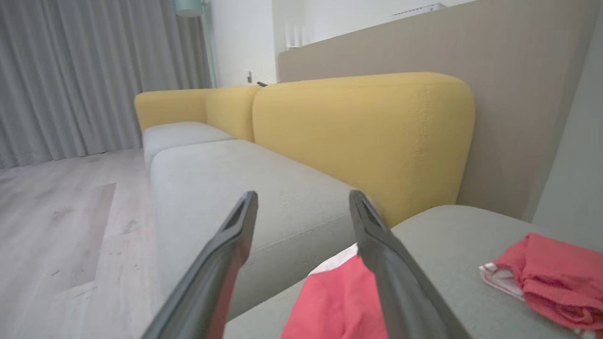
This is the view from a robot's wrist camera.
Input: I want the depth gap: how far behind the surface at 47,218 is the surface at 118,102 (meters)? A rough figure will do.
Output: About 1.4 m.
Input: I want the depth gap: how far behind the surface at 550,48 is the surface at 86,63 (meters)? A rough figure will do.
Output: About 1.8 m.
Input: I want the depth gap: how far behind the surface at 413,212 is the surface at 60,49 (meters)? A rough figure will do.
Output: About 1.5 m.
